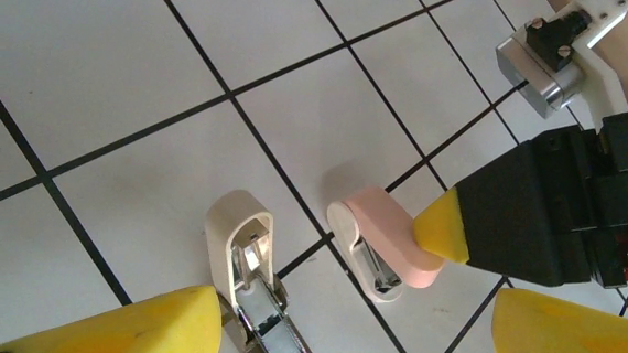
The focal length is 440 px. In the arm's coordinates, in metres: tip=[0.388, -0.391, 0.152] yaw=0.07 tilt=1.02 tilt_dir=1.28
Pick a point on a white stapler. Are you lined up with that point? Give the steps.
White stapler: at (245, 264)
Spot straight below the gripper: (206, 337)
Error right in the image: about 0.001 m
Error up in the image: about 0.026 m
Image right, in the arm's axes = (cos(yaw), sin(yaw)) = (cos(0.07), sin(0.07)) = (0.998, 0.070)
Image up, in the arm's axes = (-sin(yaw), cos(yaw)) = (-0.070, 0.998)
Move = error right * image right + error up * image up = 0.001 * (0.998, 0.070) + 0.026 * (-0.070, 0.998) = (-0.001, 0.026) m
Target = tip + move = (0.388, -0.391) + (-0.001, 0.026) = (0.387, -0.365) m
Length of the move = sqrt((-0.001)^2 + 0.026^2) = 0.026 m
Lined up (within 0.02 m)? 0.026 >= 0.02, so no
